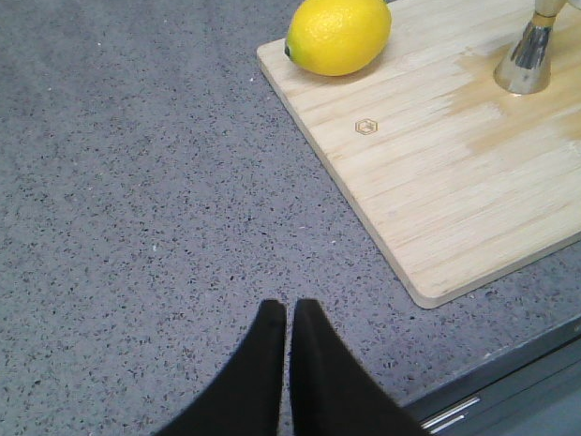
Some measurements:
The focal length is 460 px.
**camera to the surface at (x=495, y=219) distance pls
(1) 60.1 centimetres (2) 28.8 centimetres**
2

**Compute the depth of the surface at (x=111, y=383) in camera coordinates.
(1) 57.4 centimetres (2) 26.2 centimetres**
2

**Depth-wise, how much farther is the surface at (x=210, y=64) than the surface at (x=206, y=179)?
(1) 8.4 centimetres (2) 5.0 centimetres**
1

**How far from the camera would you say the surface at (x=16, y=67) is?
(1) 22.5 centimetres (2) 45.1 centimetres**
2

**Judging from the image, how far is the surface at (x=206, y=179) from the surface at (x=326, y=233)?
(1) 6.0 centimetres (2) 10.1 centimetres**
2

